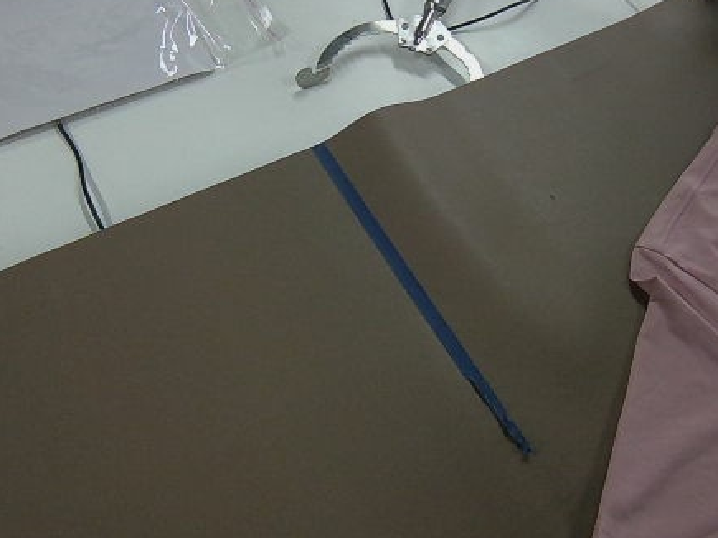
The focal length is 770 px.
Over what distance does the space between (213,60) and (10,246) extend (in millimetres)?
244

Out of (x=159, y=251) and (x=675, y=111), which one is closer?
(x=159, y=251)

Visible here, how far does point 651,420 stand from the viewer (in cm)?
43.6

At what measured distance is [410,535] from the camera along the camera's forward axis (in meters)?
0.405

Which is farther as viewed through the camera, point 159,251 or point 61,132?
point 61,132

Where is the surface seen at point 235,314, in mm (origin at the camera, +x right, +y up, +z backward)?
(-74, -27, -471)

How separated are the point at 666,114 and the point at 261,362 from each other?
349 mm

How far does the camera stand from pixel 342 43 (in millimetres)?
713

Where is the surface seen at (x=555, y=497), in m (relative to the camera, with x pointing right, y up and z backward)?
(0.107, -0.125, -0.415)

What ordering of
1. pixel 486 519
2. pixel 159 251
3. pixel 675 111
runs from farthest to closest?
pixel 675 111
pixel 159 251
pixel 486 519

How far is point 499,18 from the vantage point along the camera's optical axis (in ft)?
2.502

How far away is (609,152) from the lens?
0.540m

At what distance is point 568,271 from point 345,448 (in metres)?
0.183

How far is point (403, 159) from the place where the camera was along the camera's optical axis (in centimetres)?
53.1

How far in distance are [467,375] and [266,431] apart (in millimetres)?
120

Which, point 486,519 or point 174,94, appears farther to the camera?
point 174,94

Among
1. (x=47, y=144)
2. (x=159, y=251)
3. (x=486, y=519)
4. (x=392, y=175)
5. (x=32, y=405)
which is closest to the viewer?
(x=486, y=519)

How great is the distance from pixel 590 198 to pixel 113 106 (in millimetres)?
422

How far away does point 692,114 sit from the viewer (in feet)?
1.835

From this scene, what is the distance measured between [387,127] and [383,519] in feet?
0.881

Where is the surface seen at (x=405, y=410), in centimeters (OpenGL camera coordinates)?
(2.7, -8.1, -44.1)

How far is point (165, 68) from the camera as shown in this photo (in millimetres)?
711

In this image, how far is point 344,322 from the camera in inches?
18.45
